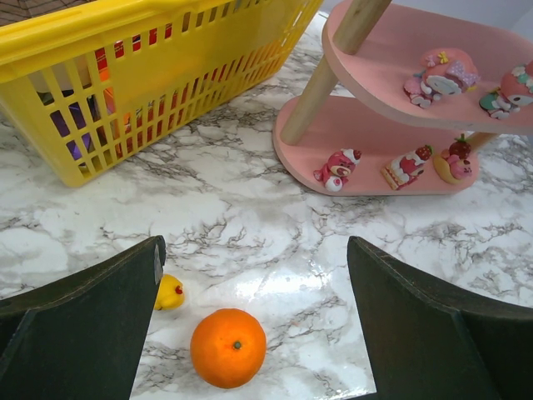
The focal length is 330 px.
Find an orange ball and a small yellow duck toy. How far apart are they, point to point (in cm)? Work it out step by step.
Orange ball: pixel (228, 342), depth ≈ 30.4 cm
Small yellow duck toy: pixel (171, 297), depth ≈ 31.9 cm
Gap in the image plane ≈ 6.9 cm
Depth gap = 31.9 − 30.4 = 1.5 cm
Straight-line distance = √(gap in the image plane² + depth gap²) = √(6.9² + 1.5²) = 7.1 cm
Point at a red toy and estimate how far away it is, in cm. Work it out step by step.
Location: (341, 164)
Edge pixels: (324, 183), (358, 150)
Size in the image = √((358 − 324)² + (183 − 150)²) = 47 px
Physical size ≈ 6.3 cm
Depth = focal length × physical size ÷ size in the image = 330 × 6.3 ÷ 47 = 44.2 cm
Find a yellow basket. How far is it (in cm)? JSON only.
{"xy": [102, 77], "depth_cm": 25.6}
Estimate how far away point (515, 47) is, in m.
0.459
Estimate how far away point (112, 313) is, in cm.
10.2
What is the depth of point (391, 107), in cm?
32.1
